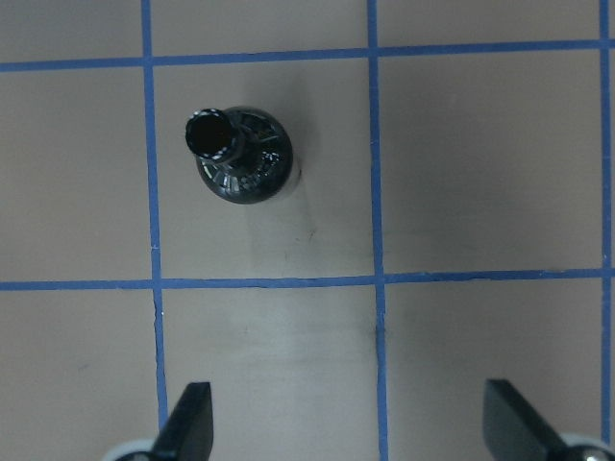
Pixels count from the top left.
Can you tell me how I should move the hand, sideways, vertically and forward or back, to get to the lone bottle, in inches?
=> left 2; up 3; forward 4
